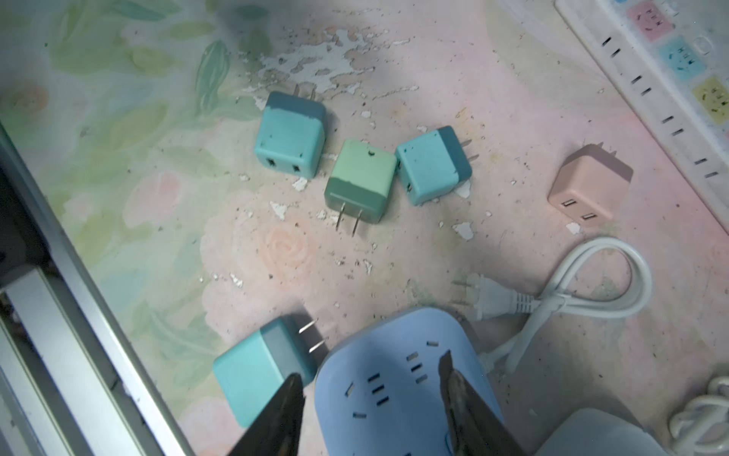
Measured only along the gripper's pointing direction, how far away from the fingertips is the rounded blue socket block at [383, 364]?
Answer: 4.0 cm in the pointing direction.
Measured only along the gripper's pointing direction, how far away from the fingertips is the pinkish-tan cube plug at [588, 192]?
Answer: 12.3 cm in the pointing direction.
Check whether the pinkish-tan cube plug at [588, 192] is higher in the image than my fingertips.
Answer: Yes.
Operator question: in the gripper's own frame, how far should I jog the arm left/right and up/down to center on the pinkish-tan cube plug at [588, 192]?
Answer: Move the gripper 16.2 cm right and 3.0 cm up.
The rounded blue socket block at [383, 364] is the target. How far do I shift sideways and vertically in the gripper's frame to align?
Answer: It's 0.8 cm right and 4.2 cm down.
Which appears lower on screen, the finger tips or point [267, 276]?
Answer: The finger tips are lower in the photo.
